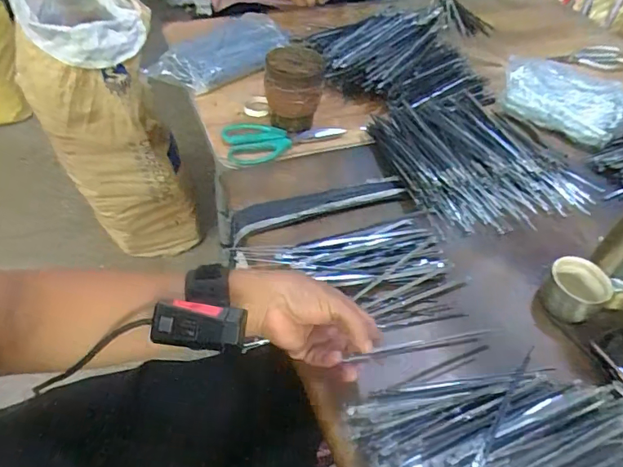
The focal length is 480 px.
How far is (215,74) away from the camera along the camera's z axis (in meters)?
0.77

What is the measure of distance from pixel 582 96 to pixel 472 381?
1.881ft

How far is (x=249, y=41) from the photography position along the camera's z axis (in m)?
0.84

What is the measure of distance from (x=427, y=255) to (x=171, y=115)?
1052 millimetres

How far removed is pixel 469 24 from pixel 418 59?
0.832 feet

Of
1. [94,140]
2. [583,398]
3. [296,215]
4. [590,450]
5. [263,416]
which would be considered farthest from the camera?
[94,140]

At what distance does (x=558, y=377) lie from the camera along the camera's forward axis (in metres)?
0.46

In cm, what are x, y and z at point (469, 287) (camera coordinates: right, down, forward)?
(18.4, 6.3, 55.8)

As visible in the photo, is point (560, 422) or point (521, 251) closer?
point (560, 422)

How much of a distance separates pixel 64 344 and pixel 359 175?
0.43 meters

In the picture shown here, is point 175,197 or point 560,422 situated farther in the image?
point 175,197

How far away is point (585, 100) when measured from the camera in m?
0.78

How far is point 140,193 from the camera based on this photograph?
3.732 feet

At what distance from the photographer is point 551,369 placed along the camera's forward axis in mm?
472

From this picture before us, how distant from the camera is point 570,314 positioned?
0.53m

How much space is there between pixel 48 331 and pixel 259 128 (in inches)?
17.43

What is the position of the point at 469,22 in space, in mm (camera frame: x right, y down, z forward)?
(324, -434, 985)

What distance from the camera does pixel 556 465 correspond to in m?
0.37

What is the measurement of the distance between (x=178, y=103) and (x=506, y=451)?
4.099ft

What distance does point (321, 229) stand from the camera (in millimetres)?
599

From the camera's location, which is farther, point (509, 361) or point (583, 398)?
point (509, 361)

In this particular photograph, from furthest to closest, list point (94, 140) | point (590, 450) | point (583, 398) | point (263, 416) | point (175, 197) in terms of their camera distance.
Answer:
point (175, 197), point (94, 140), point (263, 416), point (583, 398), point (590, 450)

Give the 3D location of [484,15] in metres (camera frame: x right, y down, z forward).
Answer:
(0.383, -0.483, 1.059)
